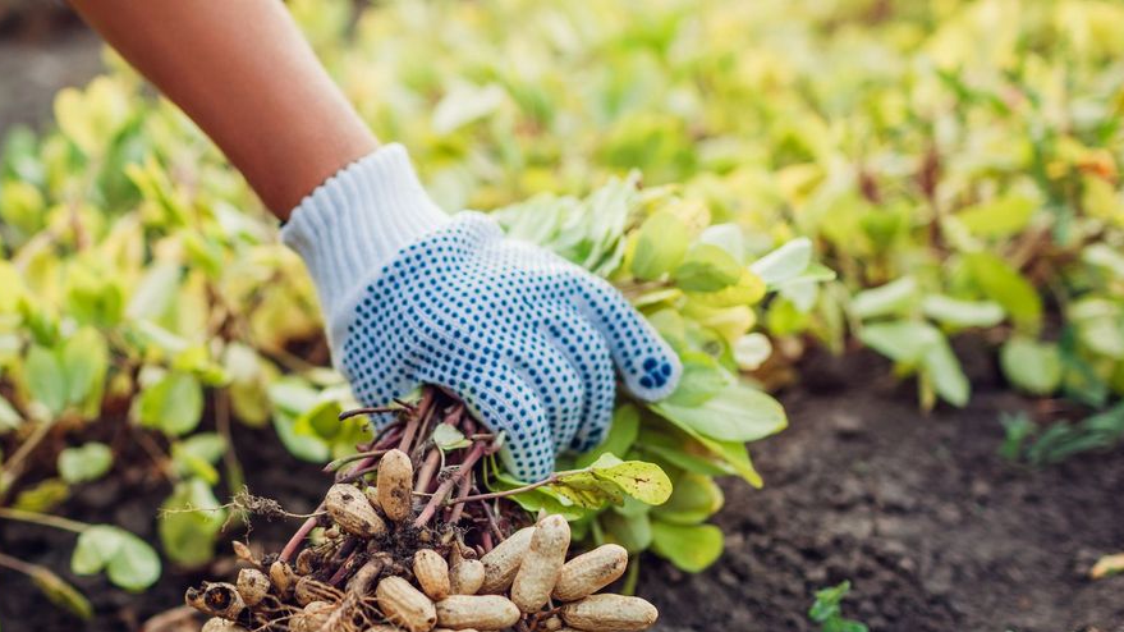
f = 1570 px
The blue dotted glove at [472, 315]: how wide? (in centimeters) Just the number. 9.4
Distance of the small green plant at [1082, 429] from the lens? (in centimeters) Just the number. 90.5
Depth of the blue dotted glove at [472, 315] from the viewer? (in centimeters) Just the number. 69.7
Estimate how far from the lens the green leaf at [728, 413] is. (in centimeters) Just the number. 73.5
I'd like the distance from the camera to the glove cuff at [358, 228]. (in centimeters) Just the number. 72.5
